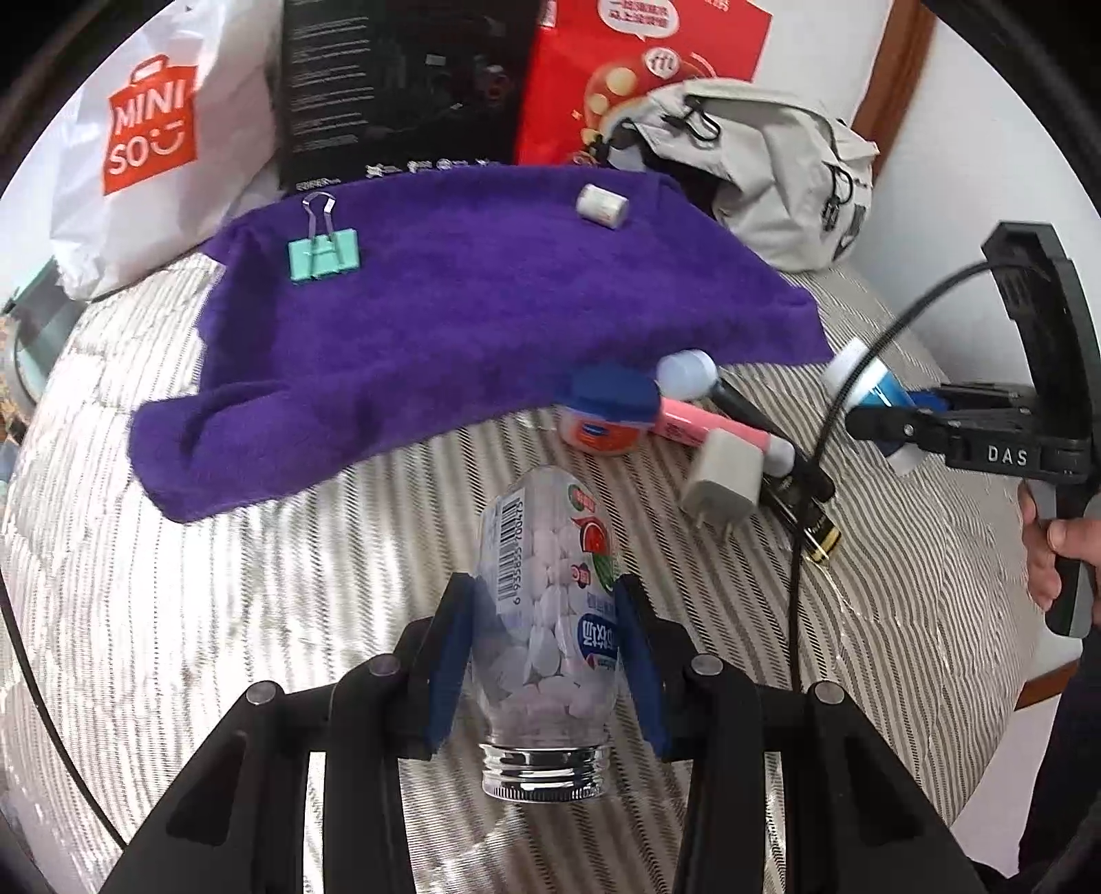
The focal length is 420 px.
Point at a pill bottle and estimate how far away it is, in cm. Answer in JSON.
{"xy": [544, 613], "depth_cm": 8.7}
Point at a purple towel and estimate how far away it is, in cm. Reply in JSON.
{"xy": [483, 290], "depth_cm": 21.5}
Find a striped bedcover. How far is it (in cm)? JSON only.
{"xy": [284, 603], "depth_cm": 12.2}
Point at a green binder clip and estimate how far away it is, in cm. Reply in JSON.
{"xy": [330, 252], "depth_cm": 20.0}
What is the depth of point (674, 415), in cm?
17.0
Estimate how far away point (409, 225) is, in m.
0.244
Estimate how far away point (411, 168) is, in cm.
28.8
